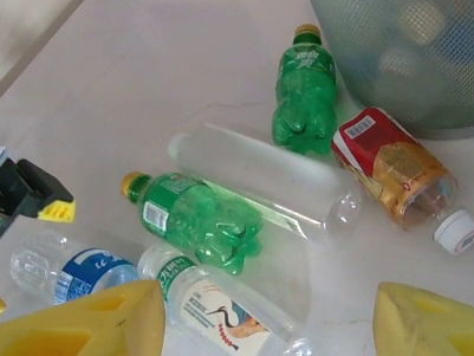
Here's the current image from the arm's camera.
After a vertical cut through the gripper's center, which piece, right or left, should I keep to get rid of the green bottle @ (213, 226)?
right
Which side edge, left or right, would the cap @ (460, 230) leave the frame through if it took the shortest horizontal path out?
right
If the arm jogs its gripper a bit to the left in the camera image, does that move it toward or away from the green bottle @ (213, 226)?
toward
